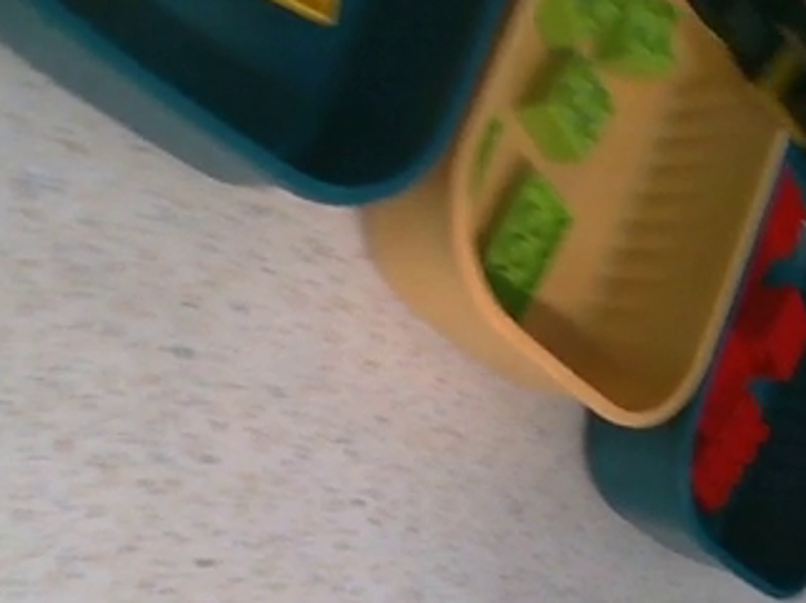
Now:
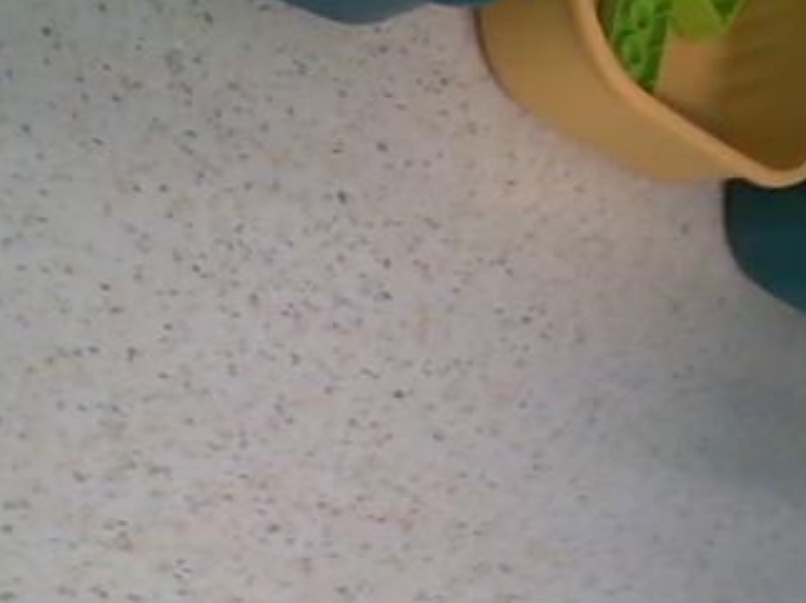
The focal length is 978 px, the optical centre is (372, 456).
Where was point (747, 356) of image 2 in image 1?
[581, 566]
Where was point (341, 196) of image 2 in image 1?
[183, 351]
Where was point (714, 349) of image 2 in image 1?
[550, 555]
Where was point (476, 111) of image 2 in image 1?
[349, 287]
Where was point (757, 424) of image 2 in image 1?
out of view
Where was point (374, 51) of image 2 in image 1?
[251, 211]
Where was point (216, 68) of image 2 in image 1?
[72, 201]
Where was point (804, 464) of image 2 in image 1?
out of view
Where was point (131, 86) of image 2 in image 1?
out of view
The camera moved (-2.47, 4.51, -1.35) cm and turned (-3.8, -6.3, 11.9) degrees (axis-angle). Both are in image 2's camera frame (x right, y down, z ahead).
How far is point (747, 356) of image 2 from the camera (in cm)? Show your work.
In image 1: (581, 566)
Lens distortion: small
With the camera's turn undone = (581, 566) rotated by (3.8, 6.3, -11.9) degrees = (707, 446)
Parallax in y = 446 − 356 = 90 px
Pixels from centre = 446 − 456 = -10 px
Depth = (focal length × move down − pixels from centre × move ahead) ÷ parallax = (978 × 4.51 − (-10) × (-1.35)) ÷ 90 = (4410.78 − 13.5) ÷ 90 = 4397.28 ÷ 90 = 48.9 cm
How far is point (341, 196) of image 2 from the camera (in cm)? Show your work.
In image 1: (183, 351)
Lens distortion: small
With the camera's turn undone = (183, 351) rotated by (3.8, 6.3, -11.9) degrees = (267, 317)
Parallax in y = 317 − 196 = 121 px
Pixels from centre = 317 − 456 = -139 px
Depth = (focal length × move down − pixels from centre × move ahead) ÷ parallax = (978 × 4.51 − (-139) × (-1.35)) ÷ 121 = (4410.78 − 187.65) ÷ 121 = 4223.13 ÷ 121 = 34.9 cm
